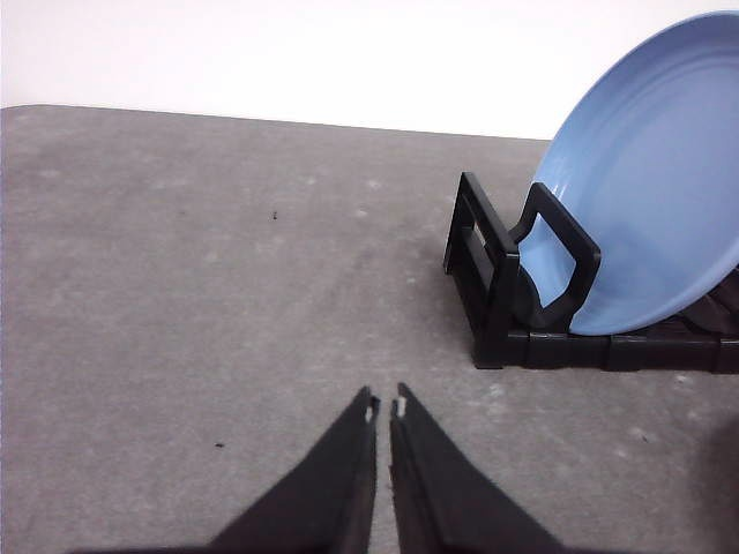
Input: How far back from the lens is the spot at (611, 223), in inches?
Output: 14.0in from the camera.
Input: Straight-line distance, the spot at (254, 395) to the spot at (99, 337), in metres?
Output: Around 0.104m, point to point.
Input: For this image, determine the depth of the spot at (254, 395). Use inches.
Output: Approximately 11.0in.
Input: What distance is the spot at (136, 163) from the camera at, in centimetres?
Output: Somewhere near 53.1cm.
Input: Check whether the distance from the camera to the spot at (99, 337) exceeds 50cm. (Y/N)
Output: N
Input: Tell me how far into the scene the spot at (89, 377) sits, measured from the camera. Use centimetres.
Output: 27.9cm or so.
